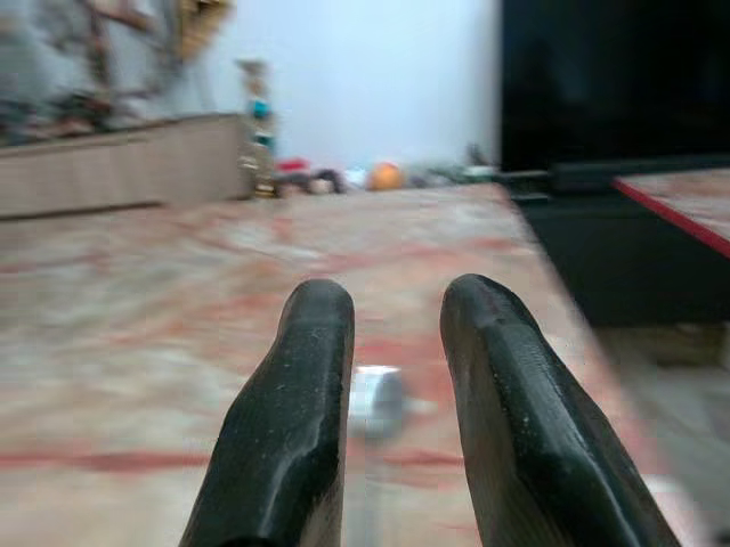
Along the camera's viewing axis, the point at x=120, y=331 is 44.8 cm out.
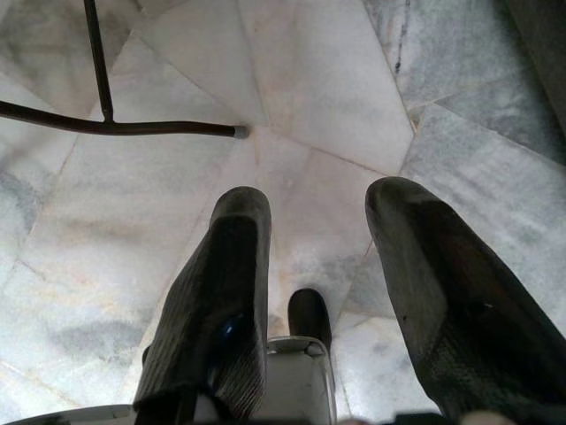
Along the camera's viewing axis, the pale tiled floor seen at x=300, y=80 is 71.9 cm out.
